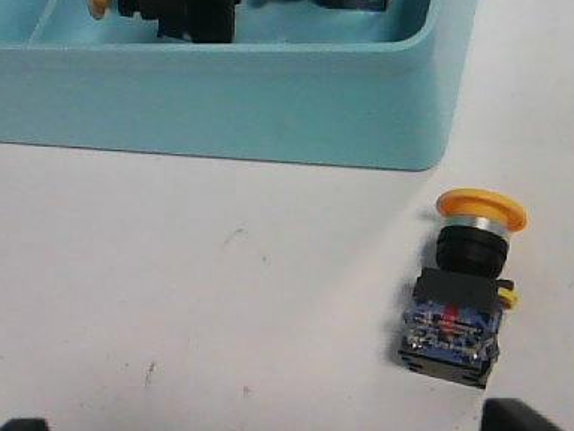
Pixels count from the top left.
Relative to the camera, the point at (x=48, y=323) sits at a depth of 399 mm.
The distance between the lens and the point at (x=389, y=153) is 357 mm.
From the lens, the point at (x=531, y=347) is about 316 mm away.
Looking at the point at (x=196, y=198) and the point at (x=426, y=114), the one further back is the point at (x=196, y=198).
